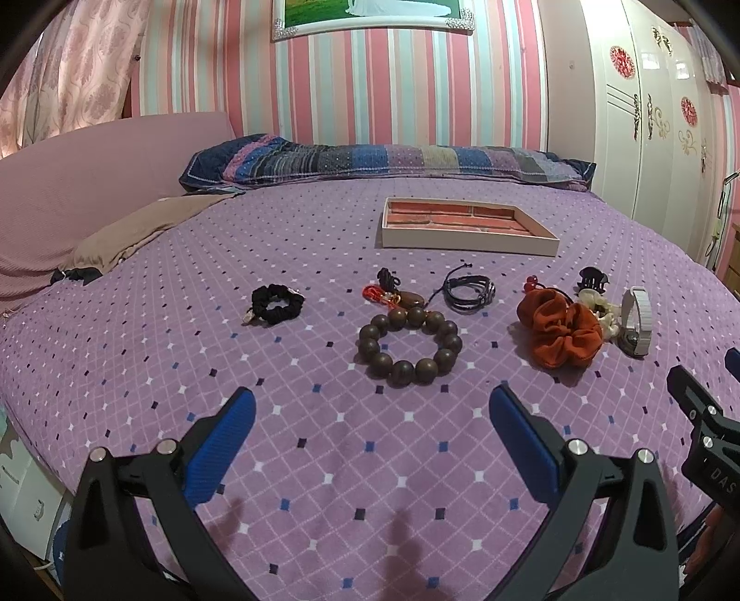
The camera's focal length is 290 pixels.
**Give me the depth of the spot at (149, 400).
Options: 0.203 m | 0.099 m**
0.203 m

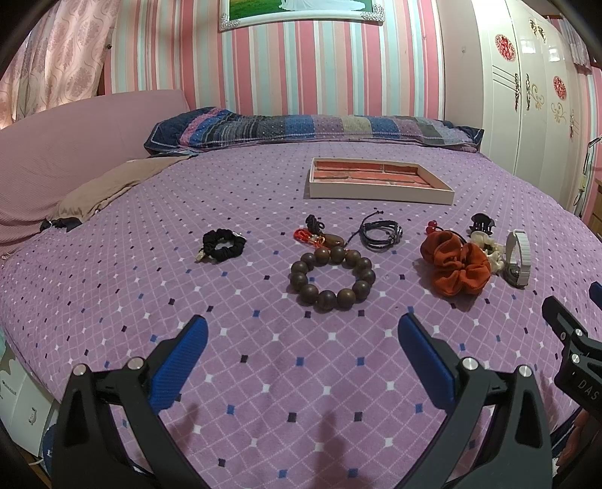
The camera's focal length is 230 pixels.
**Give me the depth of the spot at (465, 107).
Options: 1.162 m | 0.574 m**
1.162 m

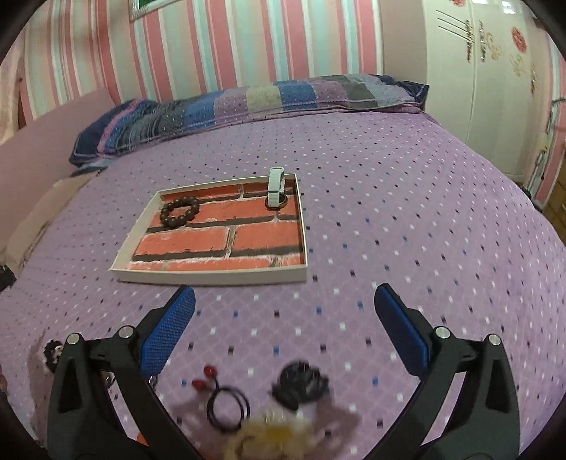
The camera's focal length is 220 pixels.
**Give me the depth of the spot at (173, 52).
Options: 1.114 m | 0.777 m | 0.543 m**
1.114 m

